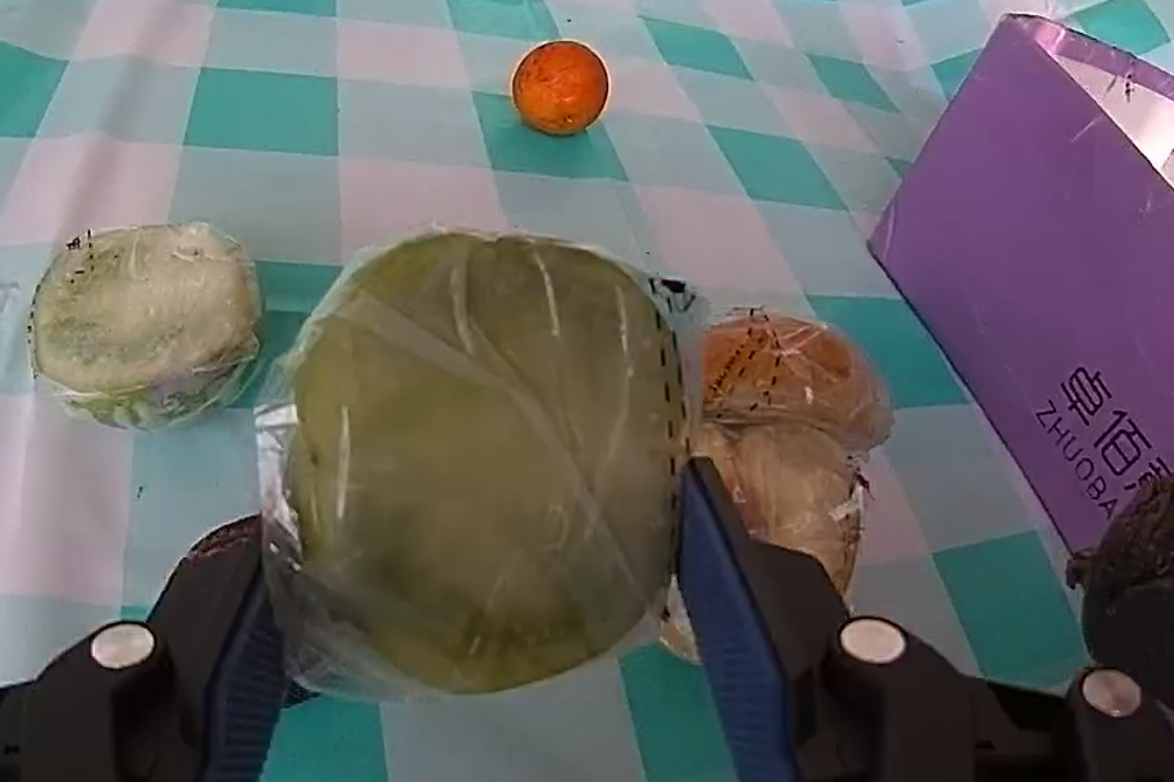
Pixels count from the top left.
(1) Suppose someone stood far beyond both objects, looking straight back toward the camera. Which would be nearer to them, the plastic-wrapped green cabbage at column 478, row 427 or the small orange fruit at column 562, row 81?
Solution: the small orange fruit
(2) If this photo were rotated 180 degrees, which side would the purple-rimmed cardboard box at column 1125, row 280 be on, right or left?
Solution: left
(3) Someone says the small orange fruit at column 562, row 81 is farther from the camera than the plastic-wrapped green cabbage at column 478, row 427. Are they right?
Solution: yes
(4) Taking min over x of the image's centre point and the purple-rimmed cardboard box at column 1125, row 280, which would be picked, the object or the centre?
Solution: the centre
